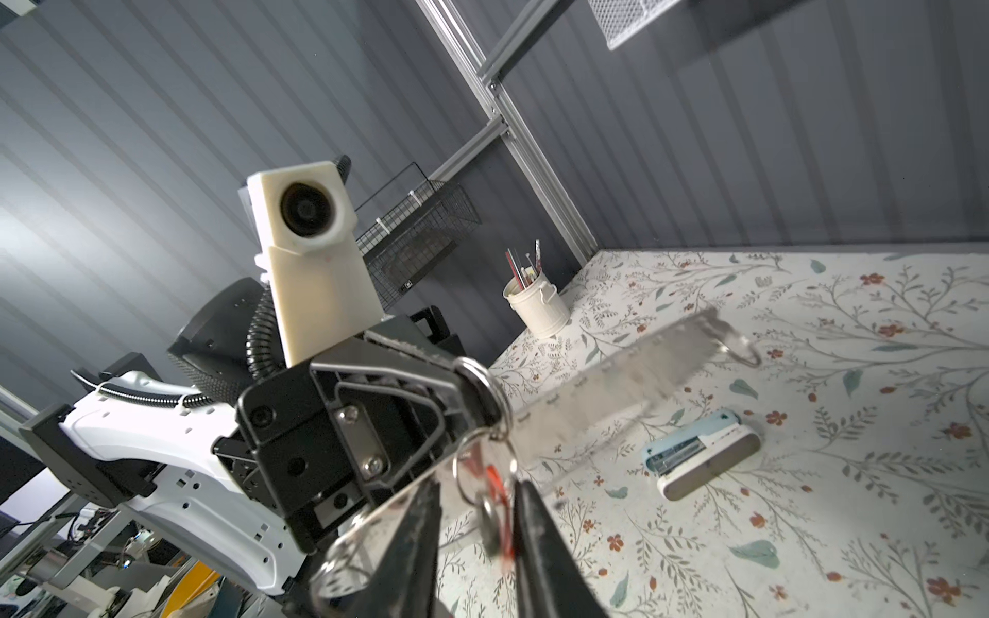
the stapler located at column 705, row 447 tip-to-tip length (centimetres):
9
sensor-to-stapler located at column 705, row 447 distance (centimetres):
34
